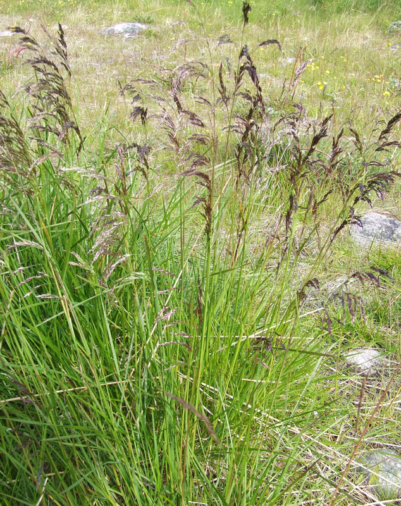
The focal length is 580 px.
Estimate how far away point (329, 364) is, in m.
2.238
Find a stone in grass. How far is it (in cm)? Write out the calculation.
Location: (125, 30)
Edges: (101, 31), (148, 27)
Apparent size = √((148 - 101)² + (31 - 27)²) = 47 px
Actual size ≈ 40.0 cm
Distance from the camera = focal length × actual size / apparent size = 580 × 40.0 / 47 = 493.6 cm
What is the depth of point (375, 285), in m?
2.405
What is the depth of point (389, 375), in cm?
225.4
